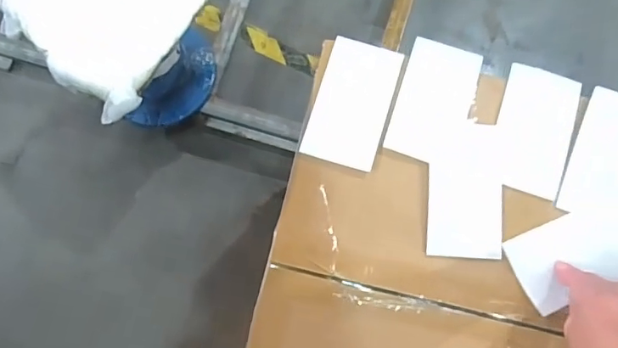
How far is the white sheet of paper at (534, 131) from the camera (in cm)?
55.6
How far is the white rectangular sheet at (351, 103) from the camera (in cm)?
55.8
